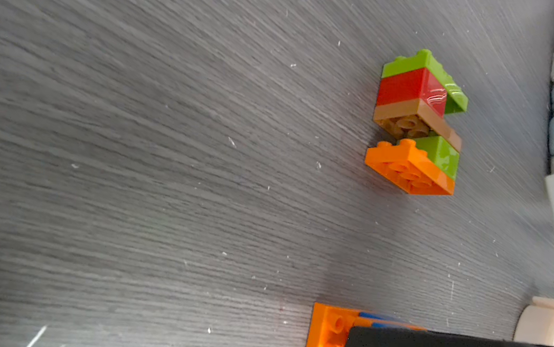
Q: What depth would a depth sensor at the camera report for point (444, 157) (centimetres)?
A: 24.6 centimetres
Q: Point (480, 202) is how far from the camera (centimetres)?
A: 37.3 centimetres
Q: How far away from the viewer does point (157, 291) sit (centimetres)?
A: 14.1 centimetres
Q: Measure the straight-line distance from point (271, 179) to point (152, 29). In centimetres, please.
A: 8.4 centimetres
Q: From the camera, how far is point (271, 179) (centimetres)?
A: 18.5 centimetres
